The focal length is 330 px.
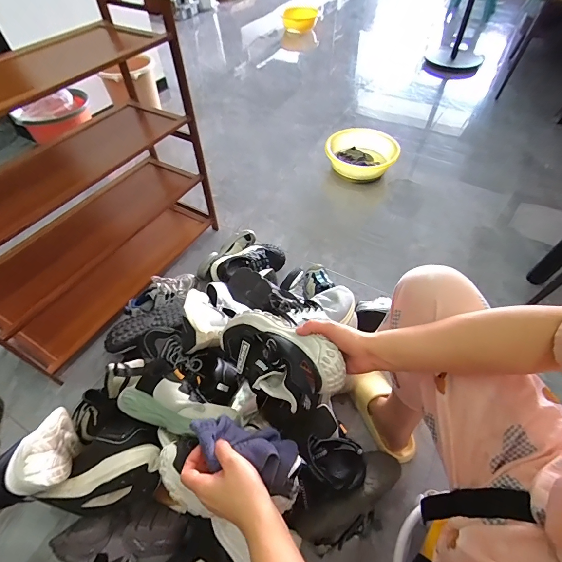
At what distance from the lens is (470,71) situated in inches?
74.10

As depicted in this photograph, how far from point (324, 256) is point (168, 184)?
56.1 cm

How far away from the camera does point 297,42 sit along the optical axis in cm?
235.8

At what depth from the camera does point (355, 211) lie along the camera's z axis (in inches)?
49.95

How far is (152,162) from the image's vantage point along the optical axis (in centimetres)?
104.9

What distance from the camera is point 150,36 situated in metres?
0.743

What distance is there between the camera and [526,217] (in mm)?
1225

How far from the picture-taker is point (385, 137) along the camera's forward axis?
133.2cm

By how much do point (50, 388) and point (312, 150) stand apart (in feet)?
4.064

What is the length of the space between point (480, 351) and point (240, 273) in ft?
1.994

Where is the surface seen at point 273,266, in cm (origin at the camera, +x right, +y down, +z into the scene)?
(-2.3, -4.3, 99.4)

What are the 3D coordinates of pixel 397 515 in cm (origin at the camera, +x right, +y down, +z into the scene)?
(24.1, 48.7, 68.9)

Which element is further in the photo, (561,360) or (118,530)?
(118,530)

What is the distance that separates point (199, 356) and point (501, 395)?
0.492 meters

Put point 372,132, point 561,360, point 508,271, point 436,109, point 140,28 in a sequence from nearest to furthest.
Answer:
point 561,360 < point 140,28 < point 508,271 < point 372,132 < point 436,109

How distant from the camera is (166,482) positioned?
1.498 ft

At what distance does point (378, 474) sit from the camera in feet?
2.158

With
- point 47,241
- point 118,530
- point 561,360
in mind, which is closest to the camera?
point 561,360

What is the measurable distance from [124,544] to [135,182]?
3.000 ft

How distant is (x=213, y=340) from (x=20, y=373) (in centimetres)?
57.6

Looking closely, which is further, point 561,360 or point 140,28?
point 140,28

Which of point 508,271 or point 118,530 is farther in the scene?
point 508,271

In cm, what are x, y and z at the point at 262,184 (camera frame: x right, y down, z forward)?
(-7.2, -37.7, 130.1)
